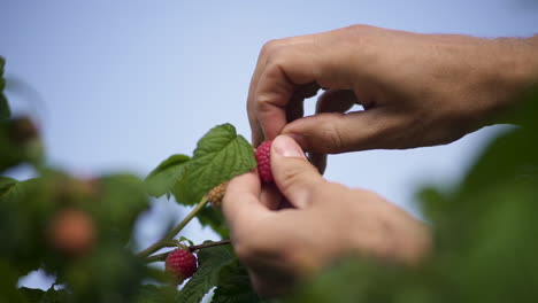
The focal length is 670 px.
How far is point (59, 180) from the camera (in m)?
0.264
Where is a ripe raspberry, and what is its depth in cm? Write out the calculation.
Pixel: (72, 232)
Edges: (56, 215), (87, 250)
Size in pixels = √((87 - 56)² + (250 - 215)²) = 47 px
True size ≈ 1.8 cm
Depth = focal length × true size / size in pixels = 670 × 1.8 / 47 = 25.7 cm
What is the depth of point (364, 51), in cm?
48.7
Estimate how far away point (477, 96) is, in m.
0.512
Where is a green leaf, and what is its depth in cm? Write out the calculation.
Pixel: (214, 163)
Edges: (176, 200), (241, 137)
Size in pixels = √((241 - 176)² + (200 - 137)²) = 91 px
True size ≈ 6.2 cm
Depth = focal length × true size / size in pixels = 670 × 6.2 / 91 = 45.6 cm
